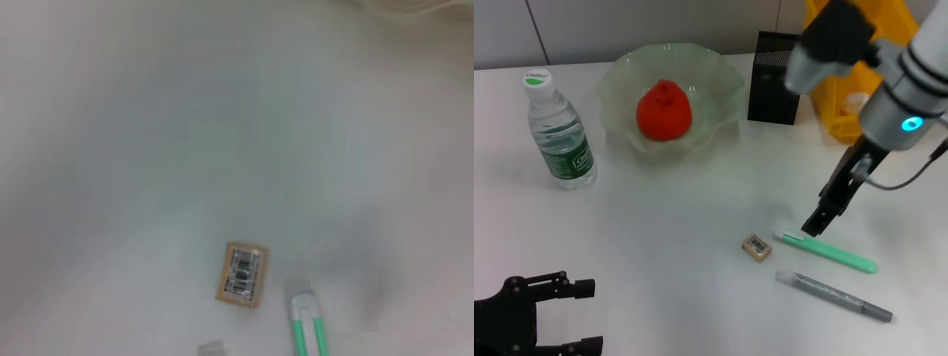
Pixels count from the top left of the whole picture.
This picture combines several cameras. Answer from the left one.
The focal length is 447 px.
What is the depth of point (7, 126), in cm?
29.8
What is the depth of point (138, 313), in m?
0.25
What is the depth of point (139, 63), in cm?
29.8
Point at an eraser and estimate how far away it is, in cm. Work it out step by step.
Location: (241, 273)
Opposite edges: (237, 305), (249, 244)
Span in the image = √((249 - 237)² + (305 - 244)²) = 62 px
Actual span ≈ 3.3 cm
Depth = focal length · actual span / span in the image = 447 · 3.3 / 62 = 23.8 cm
